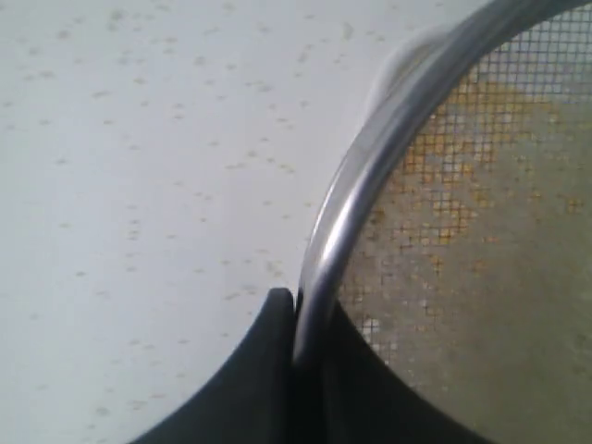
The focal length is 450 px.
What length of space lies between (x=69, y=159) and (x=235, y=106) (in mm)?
71

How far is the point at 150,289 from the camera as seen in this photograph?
0.199 m

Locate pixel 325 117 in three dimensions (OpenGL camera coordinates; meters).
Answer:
(0.013, 0.036, -0.194)

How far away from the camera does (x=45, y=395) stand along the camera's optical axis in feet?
0.656

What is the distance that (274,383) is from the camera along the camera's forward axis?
0.075 meters

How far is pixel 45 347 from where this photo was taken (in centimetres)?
19.7

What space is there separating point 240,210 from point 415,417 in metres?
0.142

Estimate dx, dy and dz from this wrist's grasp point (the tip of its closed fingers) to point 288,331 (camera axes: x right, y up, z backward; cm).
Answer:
(-0.3, 0.5, 2.7)

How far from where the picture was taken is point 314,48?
7.49 inches

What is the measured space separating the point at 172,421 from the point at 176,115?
0.146m

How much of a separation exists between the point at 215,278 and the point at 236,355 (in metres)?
0.120

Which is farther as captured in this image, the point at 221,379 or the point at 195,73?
the point at 195,73

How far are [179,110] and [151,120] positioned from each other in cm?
1.2

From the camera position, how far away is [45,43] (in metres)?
0.181

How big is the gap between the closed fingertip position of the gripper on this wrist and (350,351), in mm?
36

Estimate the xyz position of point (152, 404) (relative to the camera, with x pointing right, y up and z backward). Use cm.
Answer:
(-6.4, -9.1, -20.6)

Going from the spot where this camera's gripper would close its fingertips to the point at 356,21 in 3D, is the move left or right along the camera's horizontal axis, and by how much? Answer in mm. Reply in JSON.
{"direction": "right", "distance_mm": 24}

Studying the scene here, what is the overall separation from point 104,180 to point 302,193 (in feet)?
0.271

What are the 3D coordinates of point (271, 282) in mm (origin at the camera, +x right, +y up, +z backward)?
(-10, -36, -204)

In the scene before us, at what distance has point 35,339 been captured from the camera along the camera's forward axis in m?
0.196

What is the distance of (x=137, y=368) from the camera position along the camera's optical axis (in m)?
0.203

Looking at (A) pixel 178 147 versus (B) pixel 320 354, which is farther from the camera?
(A) pixel 178 147

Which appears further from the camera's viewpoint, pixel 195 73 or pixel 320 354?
pixel 195 73

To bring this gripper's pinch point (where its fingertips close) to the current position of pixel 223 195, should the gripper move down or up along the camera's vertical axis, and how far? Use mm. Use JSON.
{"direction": "up", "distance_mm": 34}

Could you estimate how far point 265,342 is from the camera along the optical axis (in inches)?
3.46
